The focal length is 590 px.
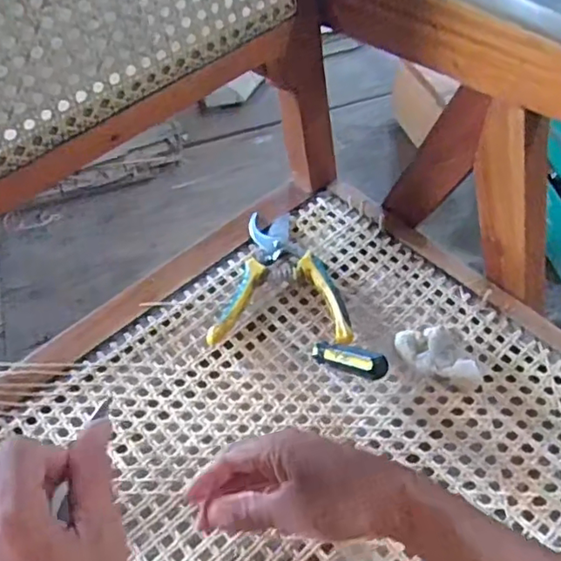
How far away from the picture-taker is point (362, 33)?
56.4 centimetres

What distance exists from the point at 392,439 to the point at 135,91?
1.207 ft

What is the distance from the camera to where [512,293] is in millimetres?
598

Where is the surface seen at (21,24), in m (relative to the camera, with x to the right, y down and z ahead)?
(-0.177, -0.174, 0.403)

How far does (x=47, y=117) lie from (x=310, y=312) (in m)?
0.304

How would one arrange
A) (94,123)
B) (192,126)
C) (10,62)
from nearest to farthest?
(10,62) < (94,123) < (192,126)

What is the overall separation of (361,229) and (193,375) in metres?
0.248

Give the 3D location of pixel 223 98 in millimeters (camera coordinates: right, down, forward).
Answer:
(-143, -455, 1481)

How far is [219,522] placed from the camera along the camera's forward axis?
0.409 meters

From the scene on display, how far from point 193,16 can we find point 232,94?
103.1 centimetres

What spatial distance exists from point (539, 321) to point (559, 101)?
0.767ft

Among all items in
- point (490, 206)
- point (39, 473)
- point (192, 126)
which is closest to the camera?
point (39, 473)

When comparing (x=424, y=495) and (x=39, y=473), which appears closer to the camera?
(x=39, y=473)

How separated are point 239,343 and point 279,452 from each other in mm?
190

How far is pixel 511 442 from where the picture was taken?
20.31 inches

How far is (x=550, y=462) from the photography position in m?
0.503

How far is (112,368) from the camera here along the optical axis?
572 mm

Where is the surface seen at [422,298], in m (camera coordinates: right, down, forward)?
(0.146, 0.018, 0.606)

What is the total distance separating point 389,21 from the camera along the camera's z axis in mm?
539

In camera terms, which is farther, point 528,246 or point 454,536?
point 528,246

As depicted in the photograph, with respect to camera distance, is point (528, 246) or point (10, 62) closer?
point (10, 62)

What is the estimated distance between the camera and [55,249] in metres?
1.238

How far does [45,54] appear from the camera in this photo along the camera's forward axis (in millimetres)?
422
